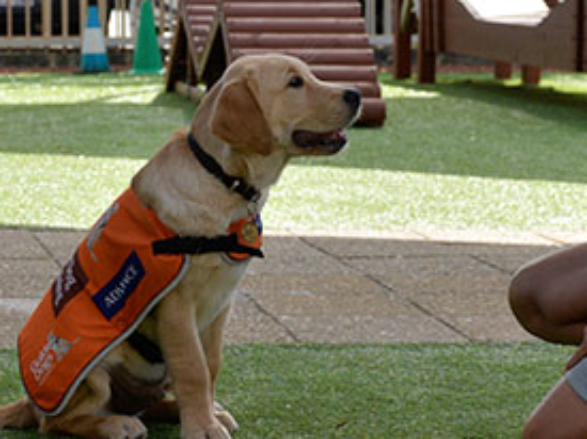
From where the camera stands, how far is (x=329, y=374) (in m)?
4.72

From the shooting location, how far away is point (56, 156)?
9.77 meters

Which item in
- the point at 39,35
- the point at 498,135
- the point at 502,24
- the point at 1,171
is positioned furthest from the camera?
the point at 39,35

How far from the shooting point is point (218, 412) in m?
4.15

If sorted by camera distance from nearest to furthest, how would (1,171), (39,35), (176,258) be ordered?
(176,258) → (1,171) → (39,35)

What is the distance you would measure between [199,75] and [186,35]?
90 centimetres

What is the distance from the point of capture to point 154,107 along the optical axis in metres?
12.7

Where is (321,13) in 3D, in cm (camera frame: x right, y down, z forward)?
(18, -138, 1176)

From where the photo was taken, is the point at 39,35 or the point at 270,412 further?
the point at 39,35

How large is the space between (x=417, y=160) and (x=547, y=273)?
5.44 metres

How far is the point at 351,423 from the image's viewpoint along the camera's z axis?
422 cm

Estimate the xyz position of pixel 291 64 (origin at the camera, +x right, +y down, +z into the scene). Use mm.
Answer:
(-5, -378, 4295)

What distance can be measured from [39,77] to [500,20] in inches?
178

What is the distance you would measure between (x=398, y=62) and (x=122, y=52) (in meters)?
2.90

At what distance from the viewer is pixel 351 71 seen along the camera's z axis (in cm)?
1119

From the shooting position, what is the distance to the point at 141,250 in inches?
155

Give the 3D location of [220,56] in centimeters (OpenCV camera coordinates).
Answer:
(-50, -113, 1217)

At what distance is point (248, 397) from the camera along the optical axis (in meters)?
4.47

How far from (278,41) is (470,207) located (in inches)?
143

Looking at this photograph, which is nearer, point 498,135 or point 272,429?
point 272,429

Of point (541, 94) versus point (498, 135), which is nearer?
point (498, 135)

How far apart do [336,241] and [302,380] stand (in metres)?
2.35

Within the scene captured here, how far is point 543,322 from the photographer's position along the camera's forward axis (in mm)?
4395
